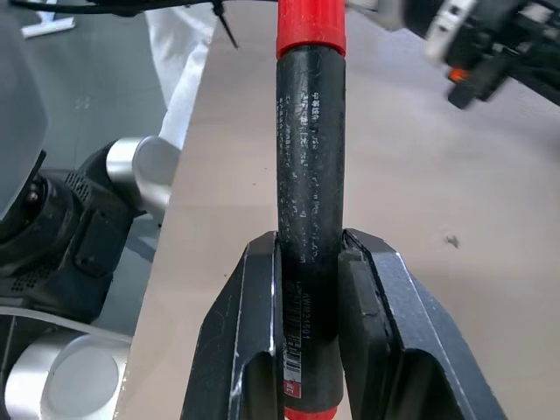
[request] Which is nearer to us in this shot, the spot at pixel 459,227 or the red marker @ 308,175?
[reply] The red marker @ 308,175.
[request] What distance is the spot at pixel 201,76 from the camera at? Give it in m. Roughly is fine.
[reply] 0.29 m.
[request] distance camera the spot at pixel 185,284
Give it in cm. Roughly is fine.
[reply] 20 cm.
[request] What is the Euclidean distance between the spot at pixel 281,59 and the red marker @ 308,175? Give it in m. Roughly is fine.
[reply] 0.03 m.
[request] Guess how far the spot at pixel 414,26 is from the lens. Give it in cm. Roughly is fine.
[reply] 21 cm.
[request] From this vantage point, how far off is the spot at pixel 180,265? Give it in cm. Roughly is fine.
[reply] 21 cm.
